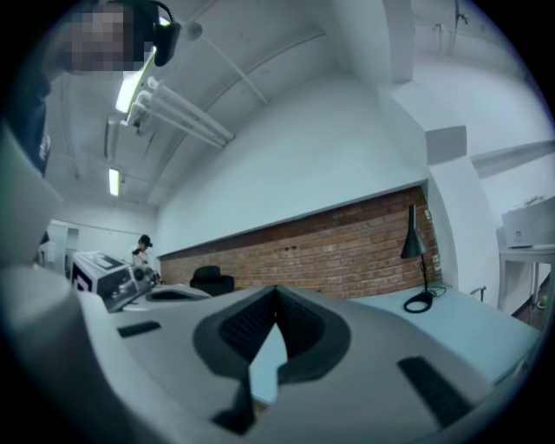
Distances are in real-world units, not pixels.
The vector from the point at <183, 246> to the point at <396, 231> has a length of 2.60 m.
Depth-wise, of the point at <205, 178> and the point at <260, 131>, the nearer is the point at <260, 131>.
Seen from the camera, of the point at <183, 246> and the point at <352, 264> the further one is the point at <183, 246>.
